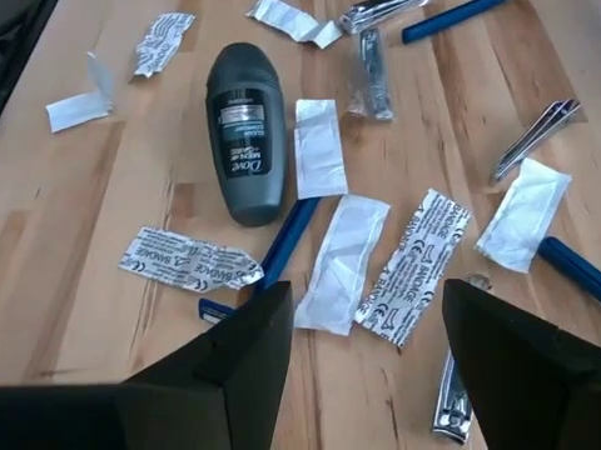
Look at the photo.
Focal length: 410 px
is the camera less than 20 centimeters away from the spot at pixel (291,55)
Answer: no
Taking 40 centimeters as the threshold, is the spot at pixel (461,161) beyond it from the camera?
Answer: no
What's the distance to the spot at pixel (68,274) from the camera position, in centimeters? No need to be exact.
Answer: 23
The spot at pixel (549,54) vs the spot at pixel (293,384): is the first one farther from the camera?
Answer: yes
Taking the spot at pixel (483,325) as the reference, how far behind it is the spot at pixel (599,115) in depth, in centimeters? No need to be exact.
Answer: 17
If I drew a straight line from the spot at pixel (599,115) to the spot at pixel (293,384), how long would it be, in centimeters? No need to be exact.
Answer: 25
